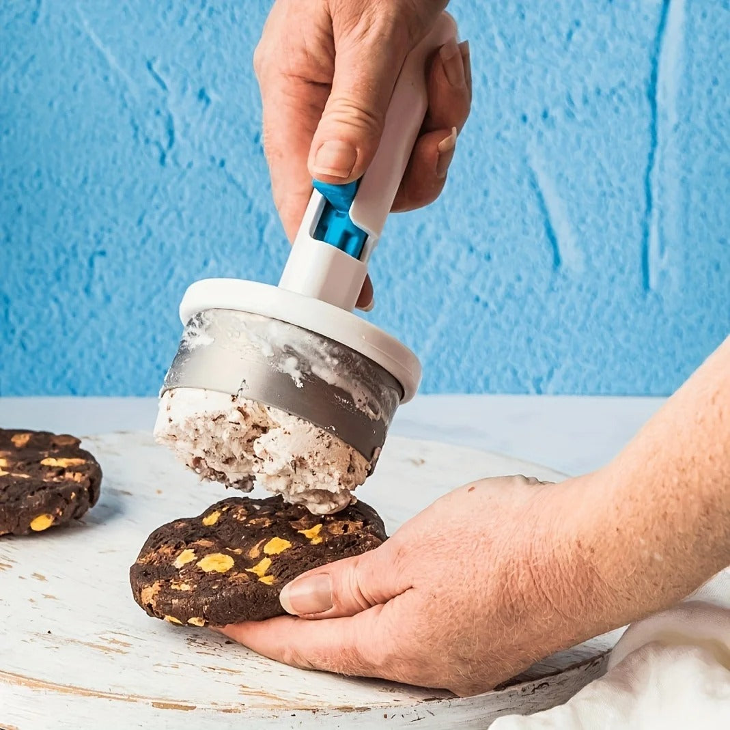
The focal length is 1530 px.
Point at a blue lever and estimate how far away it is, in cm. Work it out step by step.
Position in the image: (339, 218)
Edges: (330, 184), (352, 257)
Size in pixels = √((352 - 330)² + (257 - 184)²) = 76 px
Physical size ≈ 2.7 cm
Depth = focal length · physical size / size in pixels = 1530 · 2.7 / 76 = 54.4 cm
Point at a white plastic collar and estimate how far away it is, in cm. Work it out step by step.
Position in the image: (306, 320)
Edges: (194, 283), (418, 362)
Size in pixels = √((418 - 194)² + (362 - 283)²) = 238 px
Physical size ≈ 7.9 cm
Depth = focal length · physical size / size in pixels = 1530 · 7.9 / 238 = 50.8 cm
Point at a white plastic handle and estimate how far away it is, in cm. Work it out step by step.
Position in the image: (373, 188)
Edges: (311, 297), (452, 19)
Size in pixels = √((452 - 311)² + (297 - 19)²) = 312 px
Physical size ≈ 11.2 cm
Depth = focal length · physical size / size in pixels = 1530 · 11.2 / 312 = 54.9 cm
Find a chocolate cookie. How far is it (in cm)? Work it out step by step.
Position in the image: (243, 558)
Edges: (134, 588), (381, 520)
Size in pixels = √((381 - 134)² + (588 - 520)²) = 256 px
Physical size ≈ 9.2 cm
Depth = focal length · physical size / size in pixels = 1530 · 9.2 / 256 = 55.0 cm
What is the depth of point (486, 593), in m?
0.473
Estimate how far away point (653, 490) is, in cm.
44.1
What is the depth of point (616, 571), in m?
0.451
